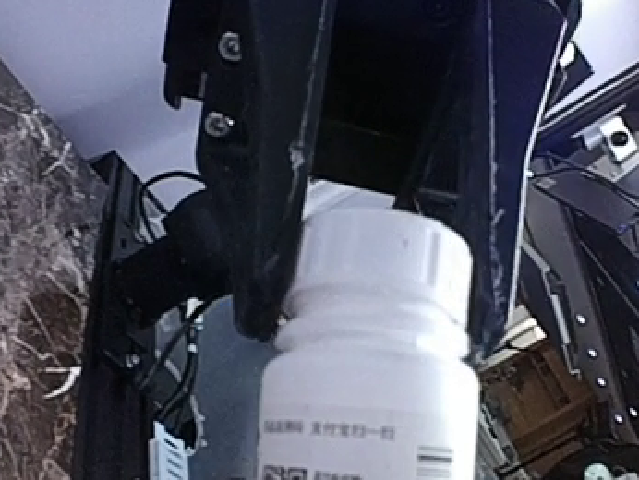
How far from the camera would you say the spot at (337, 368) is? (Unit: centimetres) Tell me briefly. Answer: Maybe 8.1 centimeters.
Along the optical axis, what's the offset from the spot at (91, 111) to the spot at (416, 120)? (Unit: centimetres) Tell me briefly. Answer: Approximately -53.1 centimeters.
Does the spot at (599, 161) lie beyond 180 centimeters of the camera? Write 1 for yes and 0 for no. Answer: 0
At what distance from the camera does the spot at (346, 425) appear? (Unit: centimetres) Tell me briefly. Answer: It's about 7.7 centimeters away.
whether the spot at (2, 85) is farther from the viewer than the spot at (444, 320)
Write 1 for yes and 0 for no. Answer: 1
